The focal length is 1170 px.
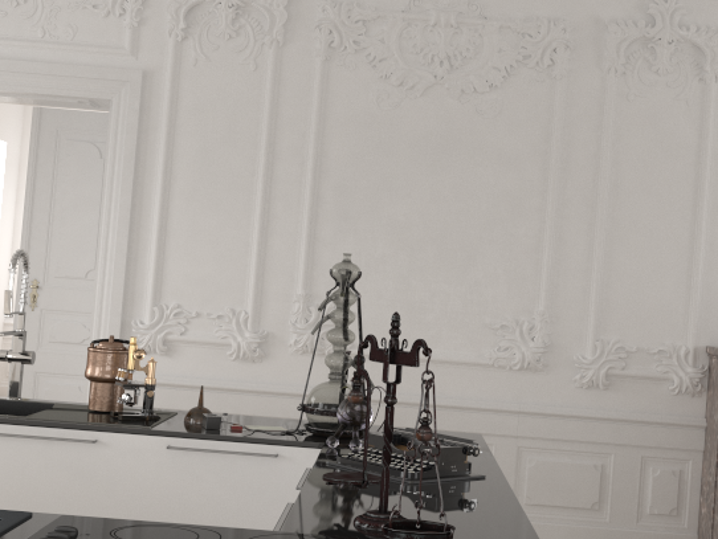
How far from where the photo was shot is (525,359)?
683 centimetres

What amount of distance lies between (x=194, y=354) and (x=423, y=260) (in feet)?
4.78

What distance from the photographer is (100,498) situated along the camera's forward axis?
4002 millimetres

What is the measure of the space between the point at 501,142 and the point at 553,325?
1125 mm

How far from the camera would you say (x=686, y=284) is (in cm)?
685

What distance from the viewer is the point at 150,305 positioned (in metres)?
6.93

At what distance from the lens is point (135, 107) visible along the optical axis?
6939 mm

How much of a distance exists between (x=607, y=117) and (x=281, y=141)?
1934 millimetres

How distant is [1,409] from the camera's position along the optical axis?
14.9ft

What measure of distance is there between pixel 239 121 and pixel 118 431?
3.29m

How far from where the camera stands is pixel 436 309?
6.90 metres

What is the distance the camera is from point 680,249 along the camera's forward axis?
6.85 meters

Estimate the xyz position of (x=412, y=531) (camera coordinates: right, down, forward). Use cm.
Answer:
(11, 55, 244)

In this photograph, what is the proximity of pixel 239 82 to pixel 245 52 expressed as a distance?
0.61 ft

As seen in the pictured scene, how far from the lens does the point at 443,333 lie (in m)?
6.89

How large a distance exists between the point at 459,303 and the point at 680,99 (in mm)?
1789

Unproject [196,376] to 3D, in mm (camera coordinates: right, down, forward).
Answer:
(-950, 629, 6942)

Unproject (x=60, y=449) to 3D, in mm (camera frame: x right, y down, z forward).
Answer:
(-1005, 607, 4012)
